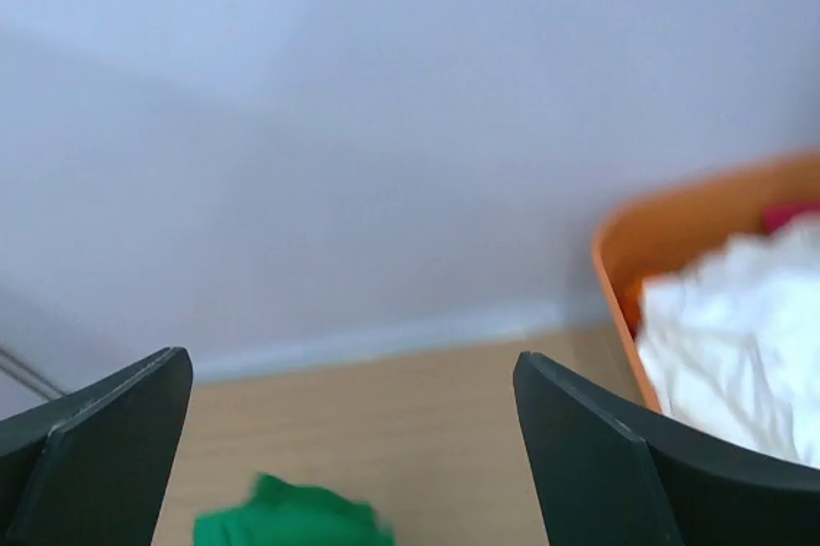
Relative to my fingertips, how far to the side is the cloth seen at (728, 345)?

right: 31.1 cm

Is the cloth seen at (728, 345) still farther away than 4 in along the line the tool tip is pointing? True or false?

true

